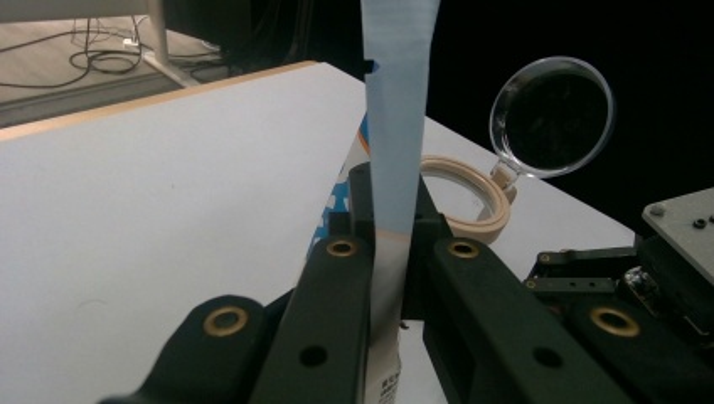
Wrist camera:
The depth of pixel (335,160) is 40.8 centimeters.
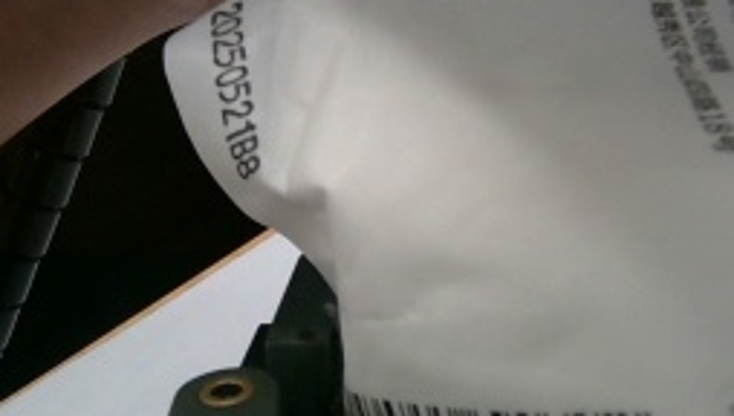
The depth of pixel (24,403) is 36.5 centimeters.
